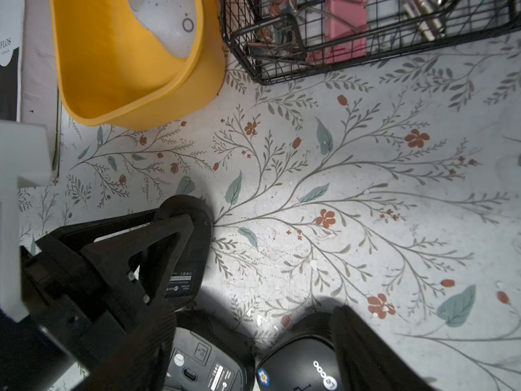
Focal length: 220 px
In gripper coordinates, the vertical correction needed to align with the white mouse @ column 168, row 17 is 13.3 centimetres up.
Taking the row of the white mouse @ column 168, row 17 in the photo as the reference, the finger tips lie below it.
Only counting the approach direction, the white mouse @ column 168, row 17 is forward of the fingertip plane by 19.1 centimetres.
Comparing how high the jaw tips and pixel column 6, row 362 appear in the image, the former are higher.
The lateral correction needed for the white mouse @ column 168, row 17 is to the left.
